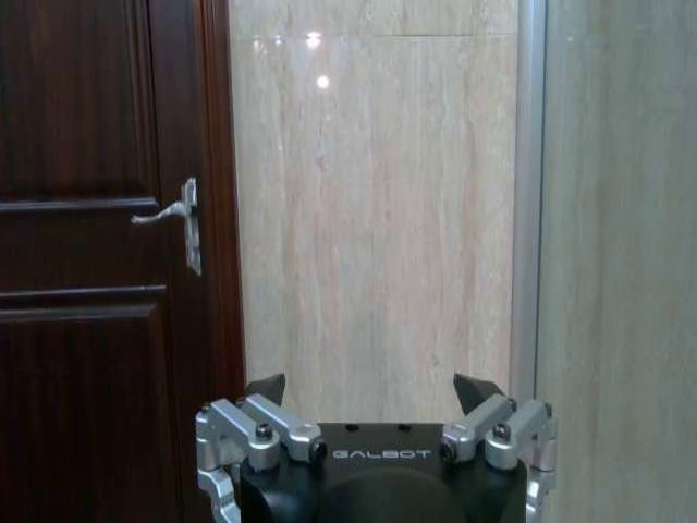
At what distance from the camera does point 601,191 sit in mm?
623

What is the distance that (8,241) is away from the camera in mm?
723

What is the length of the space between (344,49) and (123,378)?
0.69 meters

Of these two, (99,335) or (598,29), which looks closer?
(598,29)

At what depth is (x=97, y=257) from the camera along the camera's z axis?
733 mm

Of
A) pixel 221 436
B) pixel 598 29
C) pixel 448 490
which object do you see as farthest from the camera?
pixel 598 29

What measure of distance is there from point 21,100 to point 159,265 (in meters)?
0.35

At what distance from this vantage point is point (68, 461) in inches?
30.37

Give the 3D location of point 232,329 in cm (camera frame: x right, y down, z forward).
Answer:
(-21.8, 8.5, 63.5)

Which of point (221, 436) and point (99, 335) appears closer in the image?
point (221, 436)

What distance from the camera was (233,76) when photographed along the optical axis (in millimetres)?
617

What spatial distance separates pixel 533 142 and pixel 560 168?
0.190 ft

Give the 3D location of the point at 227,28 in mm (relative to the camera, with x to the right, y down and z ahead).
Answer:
(-213, -301, 593)

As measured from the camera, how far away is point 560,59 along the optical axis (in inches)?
23.13

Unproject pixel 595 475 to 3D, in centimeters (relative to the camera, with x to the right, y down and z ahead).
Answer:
(47.2, 30.6, 68.7)

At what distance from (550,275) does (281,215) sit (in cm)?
49.0

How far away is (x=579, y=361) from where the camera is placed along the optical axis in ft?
2.19

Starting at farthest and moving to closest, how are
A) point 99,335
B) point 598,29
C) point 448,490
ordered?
point 99,335 > point 598,29 > point 448,490

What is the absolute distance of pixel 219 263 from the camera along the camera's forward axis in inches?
24.63

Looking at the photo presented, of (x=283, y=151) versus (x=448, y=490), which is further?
(x=283, y=151)

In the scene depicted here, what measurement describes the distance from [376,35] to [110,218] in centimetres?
60.0

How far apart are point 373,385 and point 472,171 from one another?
35.0cm

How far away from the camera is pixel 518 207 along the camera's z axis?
0.64 m
